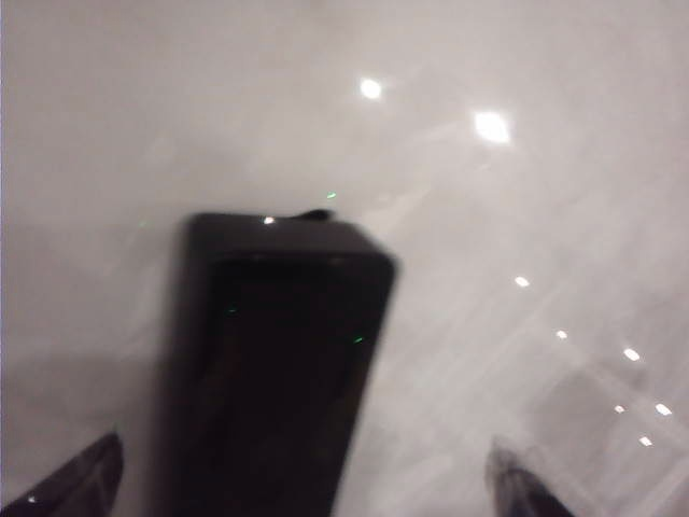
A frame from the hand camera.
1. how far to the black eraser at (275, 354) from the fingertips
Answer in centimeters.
The gap is 2.9 cm.
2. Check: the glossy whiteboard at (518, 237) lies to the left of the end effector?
no
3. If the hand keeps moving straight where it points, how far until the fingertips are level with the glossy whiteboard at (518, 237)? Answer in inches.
The glossy whiteboard at (518, 237): 3.7 in.
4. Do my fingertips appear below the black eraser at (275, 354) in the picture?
Yes.
